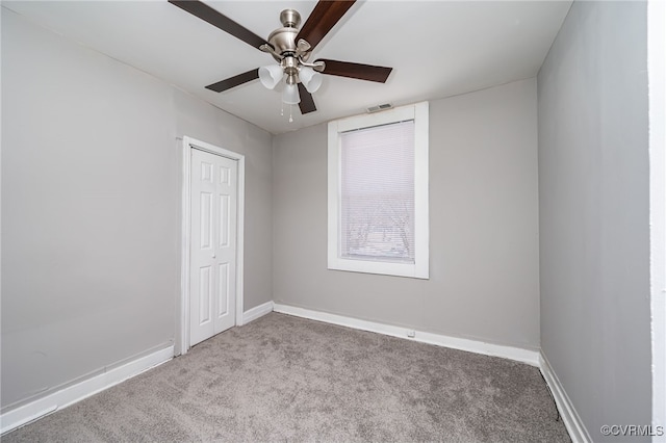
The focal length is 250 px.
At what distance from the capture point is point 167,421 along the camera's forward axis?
161 centimetres

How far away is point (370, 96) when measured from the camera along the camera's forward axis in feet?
8.70

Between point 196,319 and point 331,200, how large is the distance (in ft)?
6.69

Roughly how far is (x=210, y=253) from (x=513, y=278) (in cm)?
312

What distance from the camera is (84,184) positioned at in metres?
1.88

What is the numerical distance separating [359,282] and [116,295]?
2350mm

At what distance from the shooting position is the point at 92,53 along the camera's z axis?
1.93m

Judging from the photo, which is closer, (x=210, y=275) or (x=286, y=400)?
(x=286, y=400)

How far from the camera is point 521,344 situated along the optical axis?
7.57 feet

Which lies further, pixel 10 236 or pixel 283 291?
pixel 283 291

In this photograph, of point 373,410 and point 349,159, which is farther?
point 349,159

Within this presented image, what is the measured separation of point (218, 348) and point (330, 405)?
140 cm

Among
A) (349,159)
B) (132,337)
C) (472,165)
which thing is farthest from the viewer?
(349,159)

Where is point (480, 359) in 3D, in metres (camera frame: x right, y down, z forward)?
(1.37, 1.29, 2.35)

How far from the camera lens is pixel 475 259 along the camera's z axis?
2514 mm

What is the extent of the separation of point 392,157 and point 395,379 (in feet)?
7.30

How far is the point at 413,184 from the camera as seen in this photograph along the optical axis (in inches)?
111

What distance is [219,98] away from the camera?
268cm

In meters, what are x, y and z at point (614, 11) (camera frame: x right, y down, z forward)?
(1.23, -0.92, 1.10)

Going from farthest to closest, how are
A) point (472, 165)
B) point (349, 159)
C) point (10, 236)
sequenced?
1. point (349, 159)
2. point (472, 165)
3. point (10, 236)

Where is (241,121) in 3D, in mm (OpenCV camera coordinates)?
(-1166, -1286, 3227)

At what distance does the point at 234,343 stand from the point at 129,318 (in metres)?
0.99

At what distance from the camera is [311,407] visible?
1737 mm
